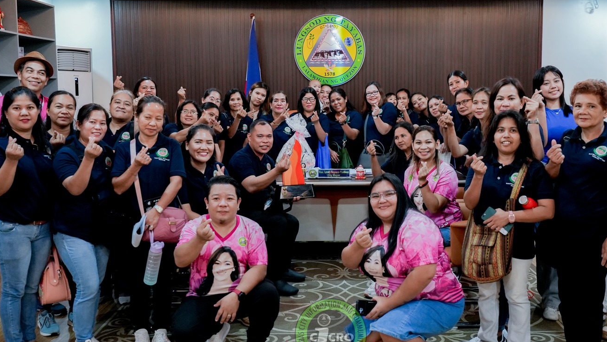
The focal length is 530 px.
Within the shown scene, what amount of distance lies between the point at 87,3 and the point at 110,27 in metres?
0.45

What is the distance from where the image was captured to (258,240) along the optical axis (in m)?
2.98

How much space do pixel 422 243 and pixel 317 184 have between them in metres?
2.04

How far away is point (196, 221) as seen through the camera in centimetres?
292

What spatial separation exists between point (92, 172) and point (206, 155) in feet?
2.33

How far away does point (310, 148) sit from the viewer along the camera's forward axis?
4903 mm

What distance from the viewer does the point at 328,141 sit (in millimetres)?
5220

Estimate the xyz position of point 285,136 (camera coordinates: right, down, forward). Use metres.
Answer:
(-0.15, -0.31, 4.76)

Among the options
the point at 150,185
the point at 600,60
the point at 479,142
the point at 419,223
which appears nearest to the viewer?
the point at 419,223

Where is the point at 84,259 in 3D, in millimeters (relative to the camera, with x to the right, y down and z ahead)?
(-1201, 487, 2983)

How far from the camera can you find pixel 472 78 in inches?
295

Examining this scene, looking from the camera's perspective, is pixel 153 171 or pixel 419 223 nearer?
pixel 419 223

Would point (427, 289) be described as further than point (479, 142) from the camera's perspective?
No

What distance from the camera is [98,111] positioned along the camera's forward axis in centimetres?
326

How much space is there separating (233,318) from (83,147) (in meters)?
1.36

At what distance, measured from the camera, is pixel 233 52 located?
7555 millimetres

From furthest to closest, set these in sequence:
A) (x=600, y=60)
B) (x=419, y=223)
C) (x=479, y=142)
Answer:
(x=600, y=60) → (x=479, y=142) → (x=419, y=223)

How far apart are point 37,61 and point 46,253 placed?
1551 mm

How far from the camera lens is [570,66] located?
7394 millimetres

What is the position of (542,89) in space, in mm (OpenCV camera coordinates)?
(1688, -578, 3640)

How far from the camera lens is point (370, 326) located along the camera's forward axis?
2.66 metres

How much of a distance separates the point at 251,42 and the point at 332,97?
253 cm

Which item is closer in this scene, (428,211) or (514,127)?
(514,127)
